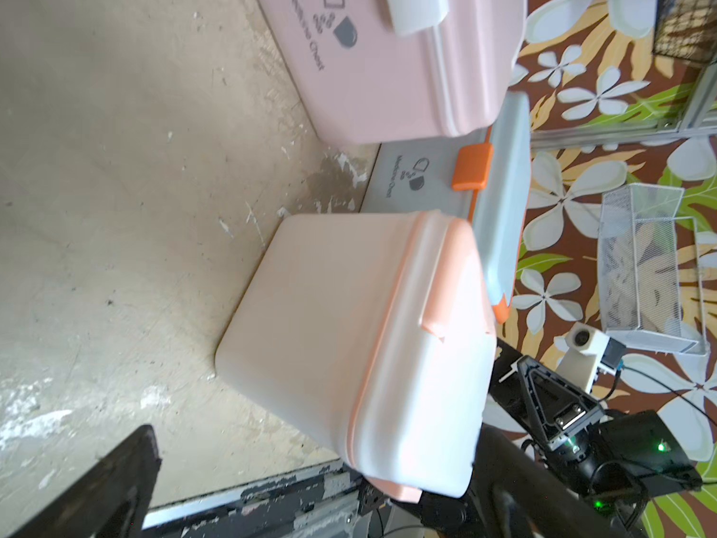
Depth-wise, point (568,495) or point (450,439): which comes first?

Point (568,495)

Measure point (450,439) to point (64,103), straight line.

11.0 inches

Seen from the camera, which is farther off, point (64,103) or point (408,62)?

Point (408,62)

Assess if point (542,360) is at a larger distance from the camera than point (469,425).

Yes

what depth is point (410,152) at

15.3 inches

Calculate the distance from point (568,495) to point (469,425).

7.2 inches

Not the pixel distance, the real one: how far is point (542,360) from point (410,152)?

23.9 inches

